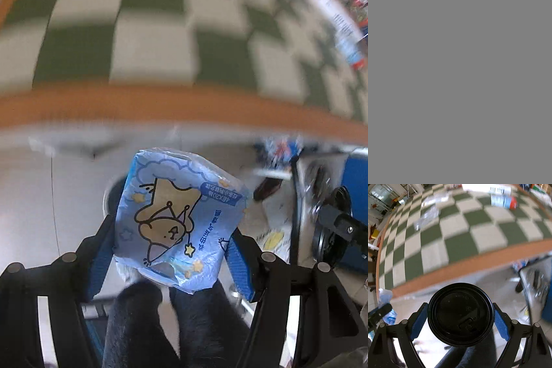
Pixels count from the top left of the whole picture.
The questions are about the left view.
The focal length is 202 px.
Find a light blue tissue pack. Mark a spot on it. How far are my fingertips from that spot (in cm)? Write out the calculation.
Where the fingertips would meet: at (168, 218), depth ≈ 13.1 cm
Light blue tissue pack: at (176, 221), depth ≈ 10.2 cm
Forward = object depth - fingertip depth = 10.2 - 13.1 = -2.9 cm
Right of the fingertips ≈ 0.4 cm
Down from the fingertips ≈ -0.6 cm
Total distance = sqrt(forward^2 + right^2 + down^2) = sqrt((-2.9)^2 + 0.4^2 + (-0.6)^2) = 3.0 cm
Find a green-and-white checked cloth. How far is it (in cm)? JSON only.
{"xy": [134, 25], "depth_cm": 17.8}
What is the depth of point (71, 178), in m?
0.84
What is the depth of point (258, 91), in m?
0.20
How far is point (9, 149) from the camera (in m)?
0.78
